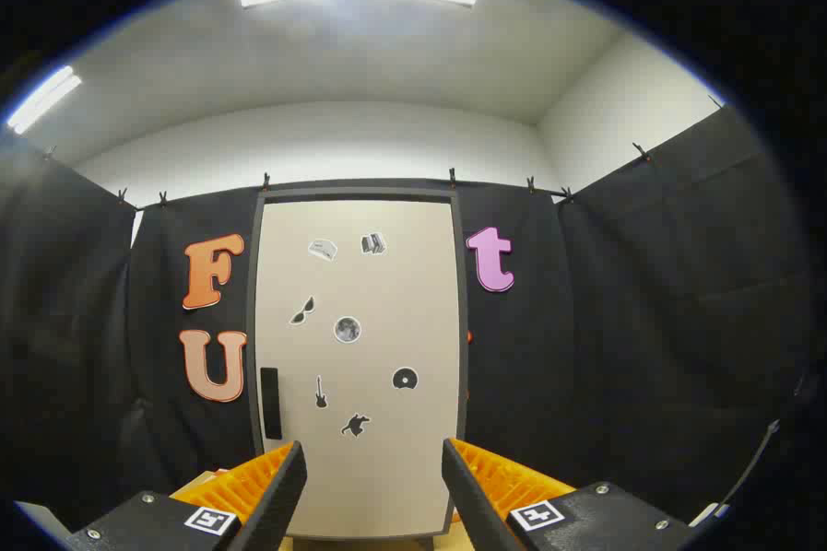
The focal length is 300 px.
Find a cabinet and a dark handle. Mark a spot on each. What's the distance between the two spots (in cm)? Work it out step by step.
Cabinet: at (359, 362), depth ≈ 49.1 cm
Dark handle: at (270, 403), depth ≈ 46.8 cm
Gap in the image plane ≈ 16.8 cm
Depth gap = 49.1 - 46.8 = 2.3 cm
Straight-line distance = √(gap in the image plane² + depth gap²) = √(16.8² + 2.3²) = 17.0 cm
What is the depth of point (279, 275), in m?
0.500
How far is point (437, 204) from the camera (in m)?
0.515
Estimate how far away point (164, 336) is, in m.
0.972
